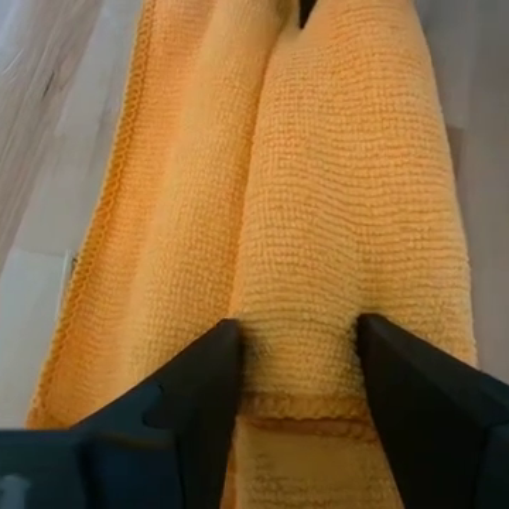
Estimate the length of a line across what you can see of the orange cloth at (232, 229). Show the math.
True span ≈ 9.8 cm
Opposite edges: (104, 193), (470, 296)
Span in the image = √((470 − 104)² + (296 − 193)²) = 380 px
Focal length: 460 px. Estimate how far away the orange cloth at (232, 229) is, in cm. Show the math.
Depth = focal length × true span / span in the image = 460 × 9.8 / 380 = 11.9 cm
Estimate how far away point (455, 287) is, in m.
0.10
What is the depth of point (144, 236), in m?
0.12
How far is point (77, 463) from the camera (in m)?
0.04
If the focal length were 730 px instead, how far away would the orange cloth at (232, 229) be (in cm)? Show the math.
Depth = focal length × true span / span in the image = 730 × 9.8 / 380 = 18.8 cm
